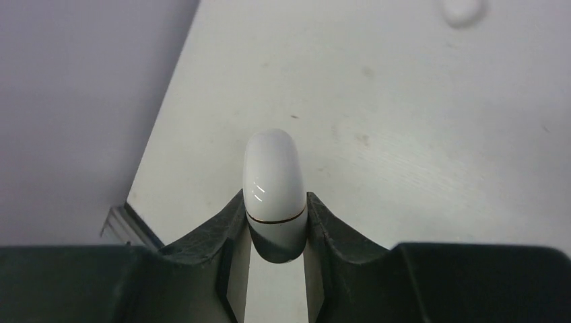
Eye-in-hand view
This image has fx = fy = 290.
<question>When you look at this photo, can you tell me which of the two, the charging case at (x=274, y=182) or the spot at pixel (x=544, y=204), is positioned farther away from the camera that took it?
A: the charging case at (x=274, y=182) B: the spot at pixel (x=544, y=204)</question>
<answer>B</answer>
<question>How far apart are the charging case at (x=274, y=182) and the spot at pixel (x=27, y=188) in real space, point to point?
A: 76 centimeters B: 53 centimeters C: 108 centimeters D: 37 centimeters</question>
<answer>A</answer>
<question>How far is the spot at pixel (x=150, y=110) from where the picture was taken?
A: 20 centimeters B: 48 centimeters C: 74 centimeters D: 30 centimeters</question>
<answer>C</answer>
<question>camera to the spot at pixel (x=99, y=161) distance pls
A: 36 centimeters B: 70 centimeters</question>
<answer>B</answer>
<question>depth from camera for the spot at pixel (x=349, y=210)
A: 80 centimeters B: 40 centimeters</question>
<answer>B</answer>
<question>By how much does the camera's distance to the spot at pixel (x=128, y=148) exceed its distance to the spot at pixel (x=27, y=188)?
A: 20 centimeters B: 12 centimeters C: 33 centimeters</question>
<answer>B</answer>
